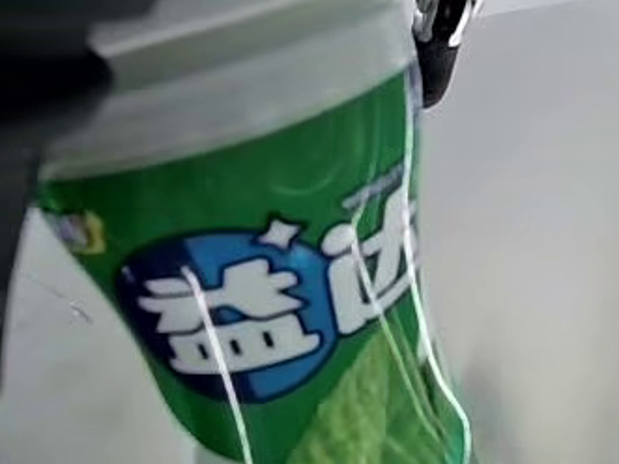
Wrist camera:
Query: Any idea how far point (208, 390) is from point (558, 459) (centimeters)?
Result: 7.0 cm
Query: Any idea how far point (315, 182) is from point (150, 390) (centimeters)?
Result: 10.8 cm
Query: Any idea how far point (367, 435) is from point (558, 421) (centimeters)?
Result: 5.5 cm
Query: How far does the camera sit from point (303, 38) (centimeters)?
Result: 5.7 cm
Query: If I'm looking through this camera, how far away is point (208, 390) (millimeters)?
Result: 71 mm
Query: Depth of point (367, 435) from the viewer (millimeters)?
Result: 77 mm
